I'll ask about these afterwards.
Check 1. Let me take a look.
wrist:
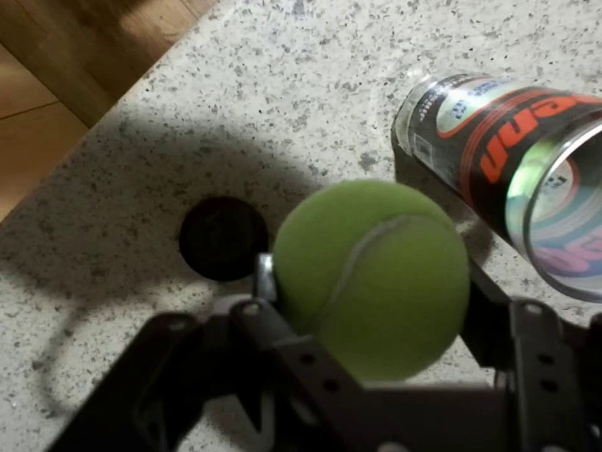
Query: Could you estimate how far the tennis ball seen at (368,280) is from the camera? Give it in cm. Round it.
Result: 14
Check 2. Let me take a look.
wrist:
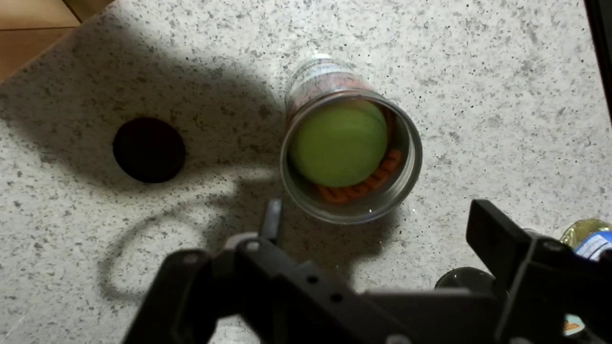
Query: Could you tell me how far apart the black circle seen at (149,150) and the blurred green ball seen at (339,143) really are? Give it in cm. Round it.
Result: 28
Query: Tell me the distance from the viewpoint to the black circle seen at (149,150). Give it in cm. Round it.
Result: 40
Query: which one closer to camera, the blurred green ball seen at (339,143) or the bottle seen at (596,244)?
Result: blurred green ball
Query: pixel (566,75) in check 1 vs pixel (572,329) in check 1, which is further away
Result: pixel (566,75) in check 1
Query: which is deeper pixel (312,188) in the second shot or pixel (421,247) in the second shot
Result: pixel (421,247) in the second shot
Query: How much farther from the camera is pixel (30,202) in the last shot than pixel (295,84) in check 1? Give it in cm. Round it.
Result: 6
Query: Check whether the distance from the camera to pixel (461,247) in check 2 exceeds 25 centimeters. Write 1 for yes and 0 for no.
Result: 1
